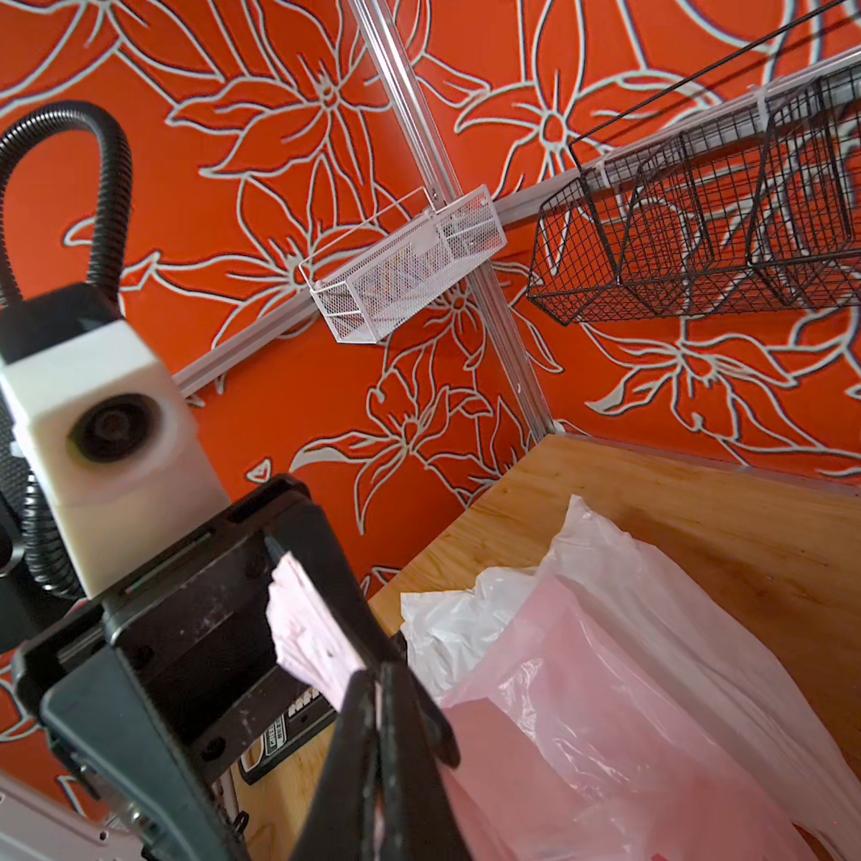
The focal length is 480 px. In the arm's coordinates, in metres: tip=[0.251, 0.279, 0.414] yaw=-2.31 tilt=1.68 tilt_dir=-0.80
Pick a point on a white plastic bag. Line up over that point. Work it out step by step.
White plastic bag: at (694, 650)
Spot straight below the gripper: below the picture
Offset right in the picture ≈ 0.124 m
Offset up in the picture ≈ 0.266 m
Picture right, in the arm's axes = (cos(yaw), sin(yaw)) = (cos(-2.31), sin(-2.31)) = (-0.674, -0.739)
Picture up, in the arm's axes = (-sin(yaw), cos(yaw)) = (0.739, -0.674)
Move = offset right × picture right + offset up × picture up = 0.124 × (-0.674, -0.739) + 0.266 × (0.739, -0.674) = (0.113, -0.271) m
Target = tip + move = (0.251, 0.279) + (0.113, -0.271) = (0.364, 0.008) m
Distance to move = √(0.113² + (-0.271)²) = 0.294 m
Lined up before moving (within 0.02 m)? 0.294 ≥ 0.02, so no
